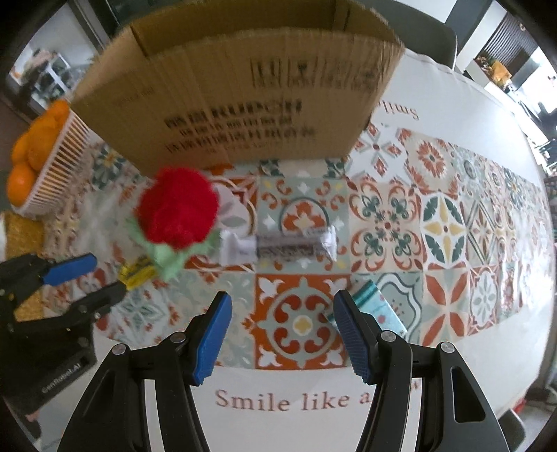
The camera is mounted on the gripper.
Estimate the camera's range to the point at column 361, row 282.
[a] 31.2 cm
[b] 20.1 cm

b

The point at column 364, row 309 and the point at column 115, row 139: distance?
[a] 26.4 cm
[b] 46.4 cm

a

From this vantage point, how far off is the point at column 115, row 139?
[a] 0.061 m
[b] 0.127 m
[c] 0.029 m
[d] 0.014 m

b

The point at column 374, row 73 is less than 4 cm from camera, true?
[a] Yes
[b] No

b

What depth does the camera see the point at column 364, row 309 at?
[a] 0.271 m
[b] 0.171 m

b

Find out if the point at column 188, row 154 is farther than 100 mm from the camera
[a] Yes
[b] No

a

